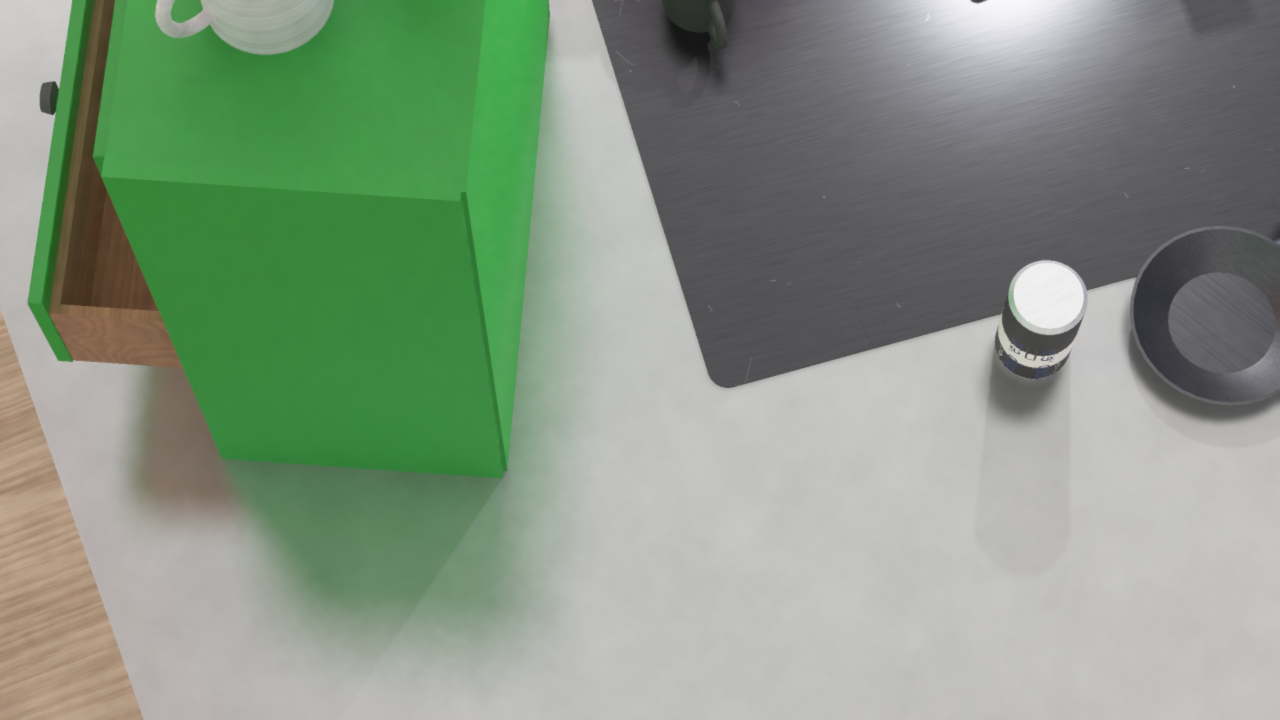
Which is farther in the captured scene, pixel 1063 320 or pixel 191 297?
pixel 1063 320

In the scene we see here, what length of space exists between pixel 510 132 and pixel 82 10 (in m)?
0.360

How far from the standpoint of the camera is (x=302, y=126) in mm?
2148

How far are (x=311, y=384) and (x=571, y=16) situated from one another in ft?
1.696

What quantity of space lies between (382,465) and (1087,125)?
0.695m

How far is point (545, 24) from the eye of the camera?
2814mm

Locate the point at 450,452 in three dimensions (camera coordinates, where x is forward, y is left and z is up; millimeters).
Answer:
(2662, 159, -77)

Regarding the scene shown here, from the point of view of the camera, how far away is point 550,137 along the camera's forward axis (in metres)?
2.826

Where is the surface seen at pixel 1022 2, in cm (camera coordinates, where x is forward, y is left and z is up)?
(286.5, -34.5, 32.2)

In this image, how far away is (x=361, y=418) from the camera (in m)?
2.593

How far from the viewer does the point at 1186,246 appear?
2.769 m

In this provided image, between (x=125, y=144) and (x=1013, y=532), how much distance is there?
3.005 feet

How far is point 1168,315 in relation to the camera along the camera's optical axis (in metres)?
2.763

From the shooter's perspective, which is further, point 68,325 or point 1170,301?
point 1170,301

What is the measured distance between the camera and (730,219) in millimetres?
2797

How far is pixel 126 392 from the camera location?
2749 mm
